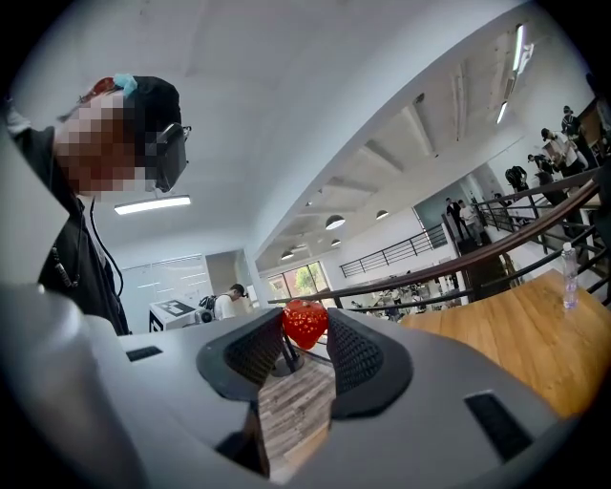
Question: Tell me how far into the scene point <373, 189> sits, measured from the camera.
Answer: About 224.1 in from the camera.

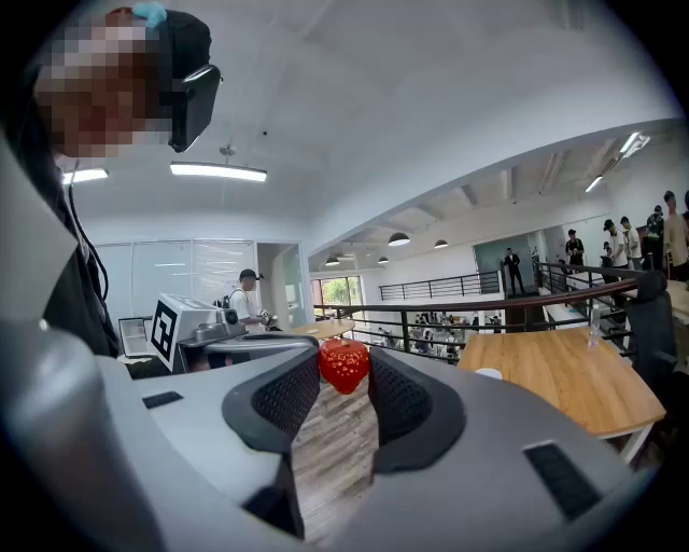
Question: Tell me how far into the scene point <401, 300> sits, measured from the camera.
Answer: About 323.7 in from the camera.

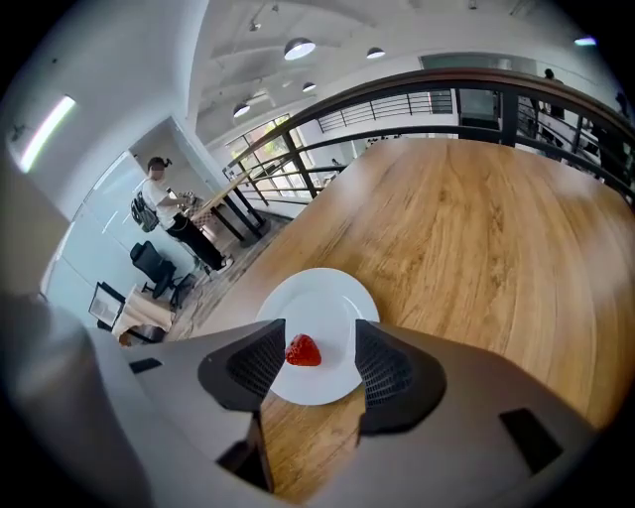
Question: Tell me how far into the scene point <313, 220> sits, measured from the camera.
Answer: About 11.8 in from the camera.

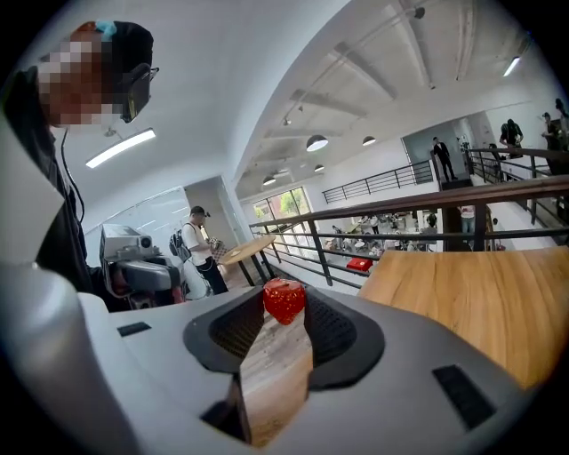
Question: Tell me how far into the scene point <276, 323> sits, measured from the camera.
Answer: About 50.0 in from the camera.

